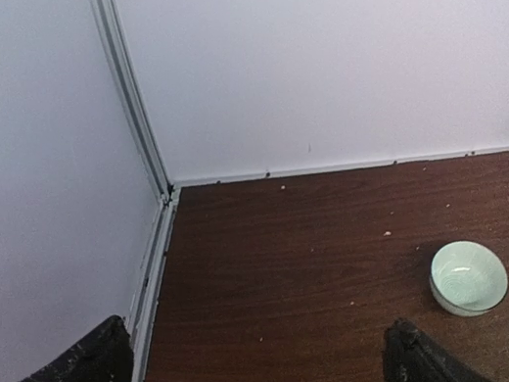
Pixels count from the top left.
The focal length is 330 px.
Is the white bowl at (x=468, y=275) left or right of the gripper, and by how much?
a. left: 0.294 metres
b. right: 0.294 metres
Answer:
b
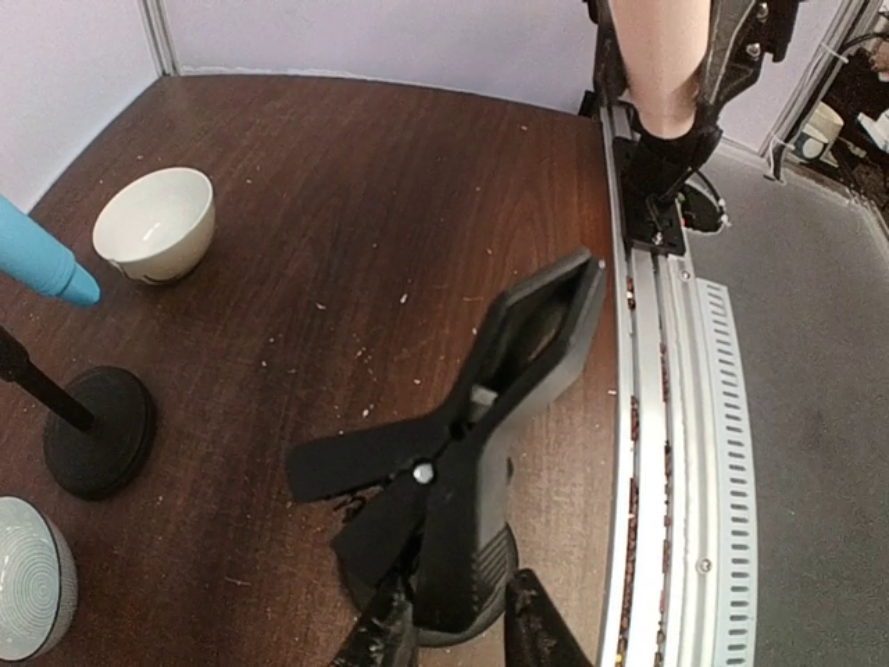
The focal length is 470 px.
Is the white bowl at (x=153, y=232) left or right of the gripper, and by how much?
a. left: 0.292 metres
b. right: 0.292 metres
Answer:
a
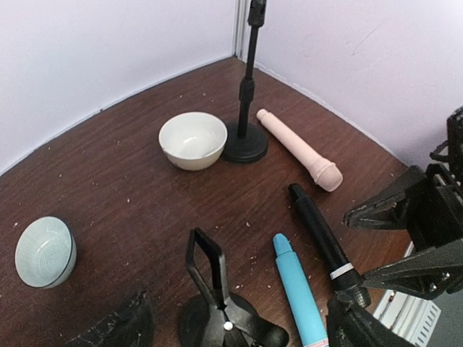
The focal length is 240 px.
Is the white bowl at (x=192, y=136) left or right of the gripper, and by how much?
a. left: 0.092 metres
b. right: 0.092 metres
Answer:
a
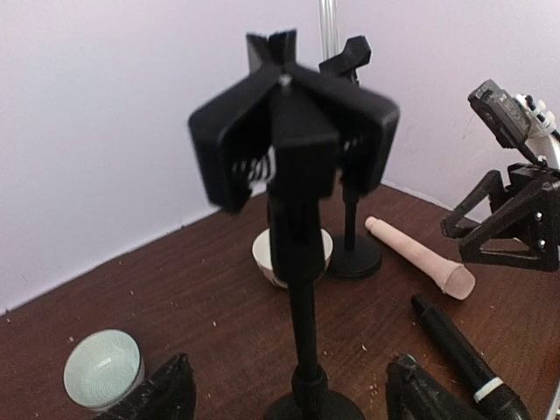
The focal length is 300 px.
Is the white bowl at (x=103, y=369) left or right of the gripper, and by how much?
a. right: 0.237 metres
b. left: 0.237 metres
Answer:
b
